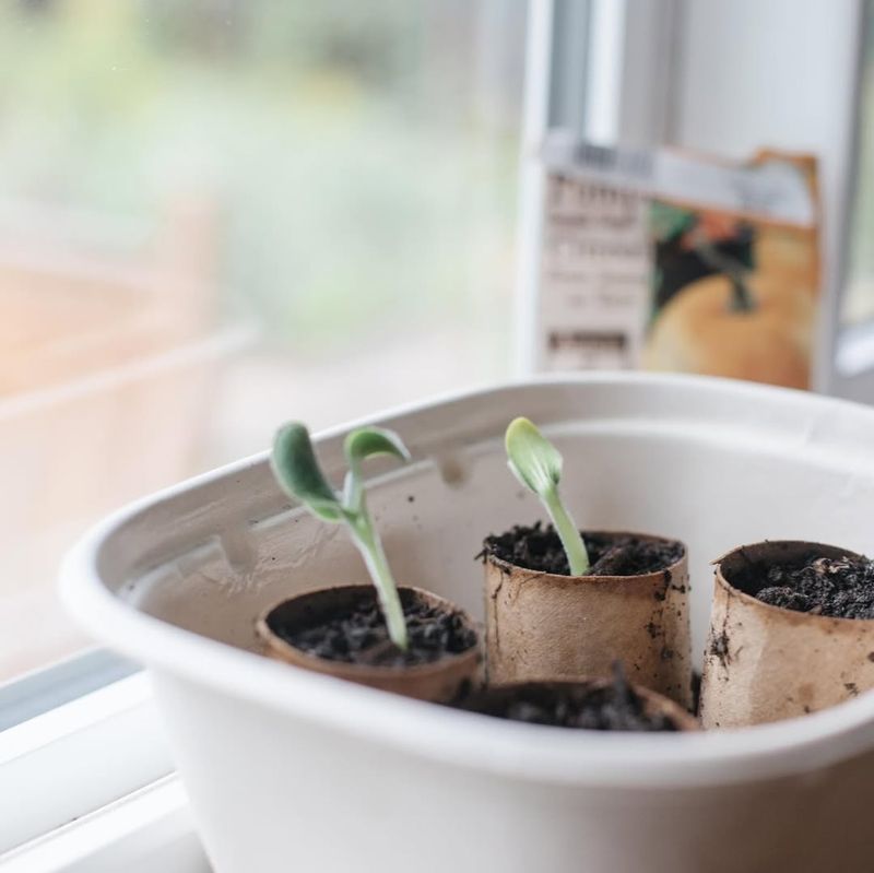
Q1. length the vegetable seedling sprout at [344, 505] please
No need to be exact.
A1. Best guess, 47 millimetres.

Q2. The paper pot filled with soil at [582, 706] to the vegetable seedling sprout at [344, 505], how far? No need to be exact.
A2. The distance is about 60 millimetres.

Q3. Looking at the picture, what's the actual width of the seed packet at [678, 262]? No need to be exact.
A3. The seed packet at [678, 262]: about 90 millimetres.

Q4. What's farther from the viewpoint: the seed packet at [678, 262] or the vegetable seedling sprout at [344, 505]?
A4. the seed packet

